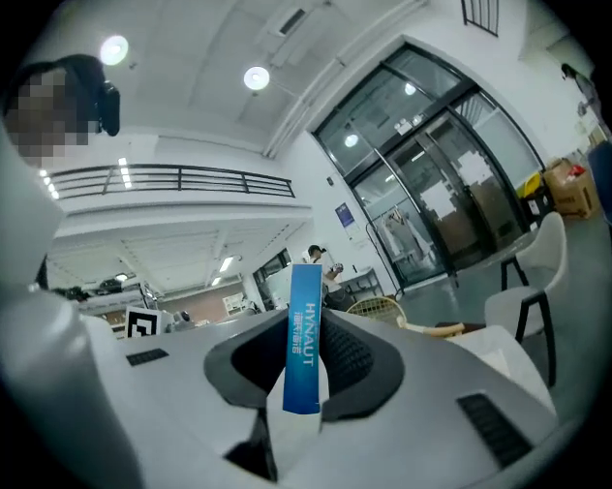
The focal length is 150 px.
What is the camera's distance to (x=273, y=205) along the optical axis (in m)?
2.74

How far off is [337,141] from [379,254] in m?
2.73

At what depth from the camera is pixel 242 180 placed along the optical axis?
278.1cm

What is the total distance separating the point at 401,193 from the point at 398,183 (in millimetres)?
192

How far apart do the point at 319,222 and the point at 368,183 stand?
1.37 meters

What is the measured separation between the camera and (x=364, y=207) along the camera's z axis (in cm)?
287.4

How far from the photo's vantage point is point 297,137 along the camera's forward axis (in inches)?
133.23

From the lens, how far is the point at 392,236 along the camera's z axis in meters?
2.10

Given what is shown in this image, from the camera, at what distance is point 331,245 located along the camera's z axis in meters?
3.22

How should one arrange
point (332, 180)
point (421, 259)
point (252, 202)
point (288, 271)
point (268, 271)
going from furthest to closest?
1. point (268, 271)
2. point (288, 271)
3. point (332, 180)
4. point (252, 202)
5. point (421, 259)

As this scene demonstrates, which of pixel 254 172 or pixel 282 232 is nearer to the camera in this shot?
pixel 254 172

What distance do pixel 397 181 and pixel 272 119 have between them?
13.073 feet

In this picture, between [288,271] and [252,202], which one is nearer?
[252,202]

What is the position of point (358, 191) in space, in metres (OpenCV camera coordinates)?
(1.121, -1.129, 2.897)

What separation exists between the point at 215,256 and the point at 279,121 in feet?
13.91

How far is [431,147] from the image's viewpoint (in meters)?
1.74

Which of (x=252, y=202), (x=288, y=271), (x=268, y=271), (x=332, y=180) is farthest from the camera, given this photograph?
(x=268, y=271)

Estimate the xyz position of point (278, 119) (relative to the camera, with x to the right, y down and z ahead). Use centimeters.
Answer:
(-85.2, -378.9, 358.1)

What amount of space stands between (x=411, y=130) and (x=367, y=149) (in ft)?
3.10

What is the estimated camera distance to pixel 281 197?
2914 millimetres

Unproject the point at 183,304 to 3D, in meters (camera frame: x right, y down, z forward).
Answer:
(-4.781, 2.386, 4.564)

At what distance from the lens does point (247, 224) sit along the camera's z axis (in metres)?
2.43
